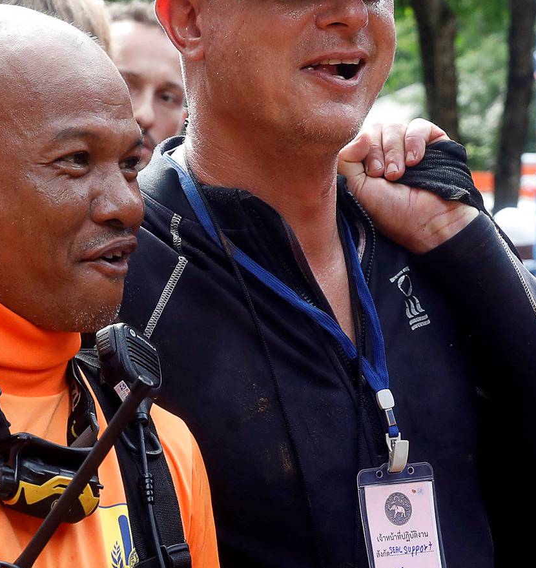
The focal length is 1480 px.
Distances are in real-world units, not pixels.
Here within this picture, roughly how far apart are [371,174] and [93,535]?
0.87 m

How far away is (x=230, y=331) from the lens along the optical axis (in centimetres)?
232

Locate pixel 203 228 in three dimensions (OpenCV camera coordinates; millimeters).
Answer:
(-105, -88, 2387)

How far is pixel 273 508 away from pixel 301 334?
28cm

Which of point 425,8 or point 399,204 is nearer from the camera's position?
point 399,204

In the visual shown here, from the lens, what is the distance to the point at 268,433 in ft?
7.43

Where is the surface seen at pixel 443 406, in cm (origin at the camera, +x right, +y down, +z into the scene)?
(28, 20, 237)

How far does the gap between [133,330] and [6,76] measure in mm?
380

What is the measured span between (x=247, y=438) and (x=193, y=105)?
0.60 metres

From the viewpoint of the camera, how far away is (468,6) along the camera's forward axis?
15.6 metres

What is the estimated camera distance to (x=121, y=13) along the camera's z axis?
461 centimetres

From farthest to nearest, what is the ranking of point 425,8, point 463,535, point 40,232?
point 425,8 > point 463,535 > point 40,232

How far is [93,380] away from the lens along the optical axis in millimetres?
2111

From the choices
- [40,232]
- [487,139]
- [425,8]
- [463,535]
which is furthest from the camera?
[487,139]

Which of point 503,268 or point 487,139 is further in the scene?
point 487,139

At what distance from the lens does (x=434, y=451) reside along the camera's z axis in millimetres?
2344

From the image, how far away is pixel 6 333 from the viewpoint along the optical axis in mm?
1962

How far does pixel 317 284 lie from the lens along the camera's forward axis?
2374 mm

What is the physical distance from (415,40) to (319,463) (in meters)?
19.2

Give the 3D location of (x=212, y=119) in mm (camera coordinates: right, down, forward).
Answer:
(-91, -270, 2452)

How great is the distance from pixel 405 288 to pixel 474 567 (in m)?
0.47

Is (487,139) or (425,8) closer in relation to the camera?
(425,8)

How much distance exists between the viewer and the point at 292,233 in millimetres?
2376
